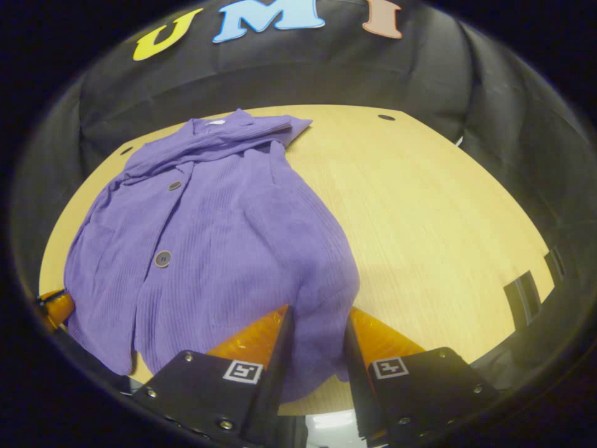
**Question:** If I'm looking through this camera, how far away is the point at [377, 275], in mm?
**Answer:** Estimated at 160 millimeters.

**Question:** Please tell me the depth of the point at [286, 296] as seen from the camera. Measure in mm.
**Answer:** The point at [286, 296] sits about 145 millimeters away.

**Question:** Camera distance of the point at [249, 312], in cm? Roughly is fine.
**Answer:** 14 centimeters from the camera.

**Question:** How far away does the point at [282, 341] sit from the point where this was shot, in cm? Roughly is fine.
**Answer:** 9 centimeters or so.

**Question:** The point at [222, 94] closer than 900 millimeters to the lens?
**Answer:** yes

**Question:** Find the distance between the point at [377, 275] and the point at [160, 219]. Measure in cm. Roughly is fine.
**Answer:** Approximately 25 centimeters.

